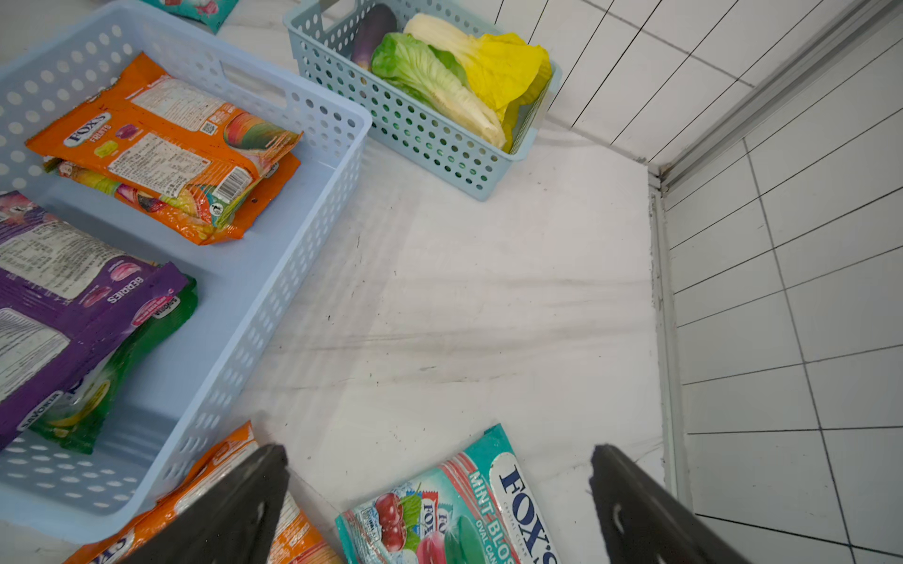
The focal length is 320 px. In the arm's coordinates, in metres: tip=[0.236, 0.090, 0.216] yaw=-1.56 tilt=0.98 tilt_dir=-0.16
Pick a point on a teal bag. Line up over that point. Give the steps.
Teal bag: at (462, 513)
Where the gripper would land: (380, 463)
Gap right in the image ≈ 0.068 m
Gap up in the image ≈ -0.034 m
Image right, in the arm's axes = (cos(yaw), sin(yaw)) = (cos(-1.56), sin(-1.56)) = (0.011, -1.000)
Image up, in the arm's axes = (-sin(yaw), cos(yaw)) = (1.000, 0.011)
Move = gap right × image right + gap up × image up = 0.068 × (0.011, -1.000) + (-0.034) × (1.000, 0.011) = (-0.033, -0.068) m
Goal = tip + move = (0.236, 0.090) + (-0.033, -0.068) = (0.203, 0.022) m
Length of the move = √((-0.033)² + (-0.068)²) = 0.076 m
Lined up before the move (within 0.02 m)? 0.076 ≥ 0.02, so no
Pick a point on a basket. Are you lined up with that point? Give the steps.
Basket: at (76, 496)
Where the gripper would land: (380, 463)
Gap right in the image ≈ -0.166 m
Gap up in the image ≈ -0.016 m
Image right, in the arm's axes = (cos(yaw), sin(yaw)) = (cos(-1.56), sin(-1.56)) = (0.011, -1.000)
Image up, in the arm's axes = (-sin(yaw), cos(yaw)) = (1.000, 0.011)
Move = gap right × image right + gap up × image up = -0.166 × (0.011, -1.000) + (-0.016) × (1.000, 0.011) = (-0.018, 0.166) m
Goal = tip + move = (0.236, 0.090) + (-0.018, 0.166) = (0.218, 0.256) m
Length of the move = √((-0.018)² + 0.166²) = 0.167 m
Lined up (within 0.02 m)? 0.167 ≥ 0.02, so no
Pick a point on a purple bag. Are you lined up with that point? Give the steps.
Purple bag: at (80, 292)
Where the gripper would land: (380, 463)
Gap right in the image ≈ -0.221 m
Gap up in the image ≈ 0.095 m
Image right, in the arm's axes = (cos(yaw), sin(yaw)) = (cos(-1.56), sin(-1.56)) = (0.011, -1.000)
Image up, in the arm's axes = (-sin(yaw), cos(yaw)) = (1.000, 0.011)
Move = gap right × image right + gap up × image up = -0.221 × (0.011, -1.000) + 0.095 × (1.000, 0.011) = (0.093, 0.222) m
Goal = tip + move = (0.236, 0.090) + (0.093, 0.222) = (0.329, 0.312) m
Length of the move = √(0.093² + 0.222²) = 0.241 m
Lined up (within 0.02 m)? 0.241 ≥ 0.02, so no
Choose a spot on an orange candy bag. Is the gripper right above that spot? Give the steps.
Orange candy bag: at (155, 134)
Where the gripper would land: (380, 463)
Gap right in the image ≈ -0.234 m
Gap up in the image ≈ 0.248 m
Image right, in the arm's axes = (cos(yaw), sin(yaw)) = (cos(-1.56), sin(-1.56)) = (0.011, -1.000)
Image up, in the arm's axes = (-sin(yaw), cos(yaw)) = (1.000, 0.011)
Move = gap right × image right + gap up × image up = -0.234 × (0.011, -1.000) + 0.248 × (1.000, 0.011) = (0.245, 0.237) m
Goal = tip + move = (0.236, 0.090) + (0.245, 0.237) = (0.481, 0.327) m
Length of the move = √(0.245² + 0.237²) = 0.341 m
Lined up (within 0.02 m)? 0.341 ≥ 0.02, so no
